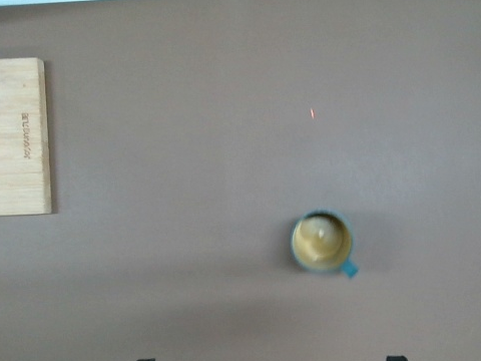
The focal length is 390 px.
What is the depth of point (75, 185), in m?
0.603
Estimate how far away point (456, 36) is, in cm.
57.8
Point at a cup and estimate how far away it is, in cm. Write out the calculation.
Pixel: (321, 236)
Opposite edges: (291, 243), (353, 243)
Span in the image = 353 - 291 = 62 px
True span ≈ 9.3 cm
Depth = focal length × true span / span in the image = 390 × 9.3 / 62 = 58.5 cm
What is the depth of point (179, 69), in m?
0.592
